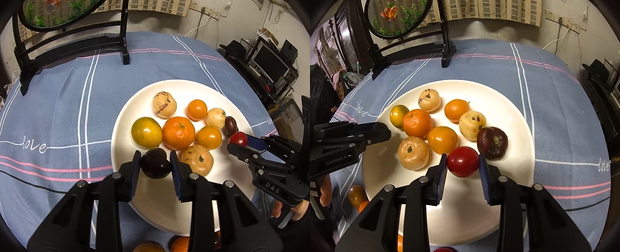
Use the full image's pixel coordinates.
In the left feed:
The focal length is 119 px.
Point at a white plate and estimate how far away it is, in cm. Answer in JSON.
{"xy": [228, 174], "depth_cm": 16.0}
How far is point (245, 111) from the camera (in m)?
0.24
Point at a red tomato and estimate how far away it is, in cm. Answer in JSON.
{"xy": [238, 138], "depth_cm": 14.1}
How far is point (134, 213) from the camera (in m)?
0.12
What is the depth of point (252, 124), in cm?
22.8
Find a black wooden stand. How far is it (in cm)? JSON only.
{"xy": [77, 44], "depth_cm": 22.8}
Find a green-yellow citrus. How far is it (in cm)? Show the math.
Pixel: (146, 132)
Edges: (132, 137), (161, 128)
Size in pixels = sqrt((161 - 132)^2 + (137 - 128)^2) = 30 px
Real size: about 3.7 cm
Depth = focal length * real size / size in pixels = 119 * 3.7 / 30 = 14.7 cm
